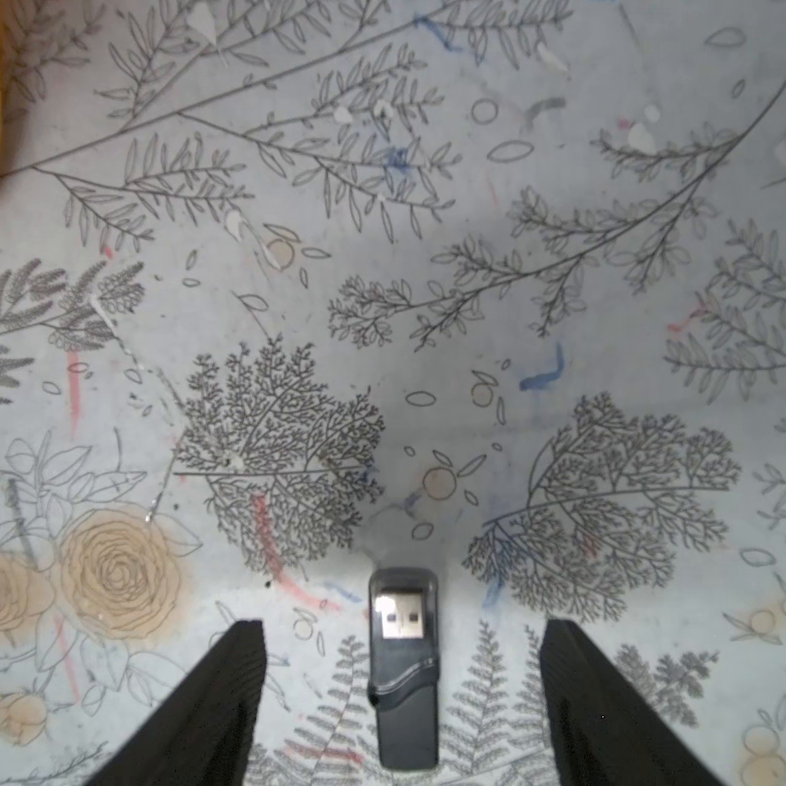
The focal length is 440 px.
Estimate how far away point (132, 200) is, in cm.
11.8
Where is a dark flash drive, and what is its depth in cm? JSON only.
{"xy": [402, 587], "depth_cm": 12.0}
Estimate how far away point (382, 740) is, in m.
0.124
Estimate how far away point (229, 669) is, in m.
0.078
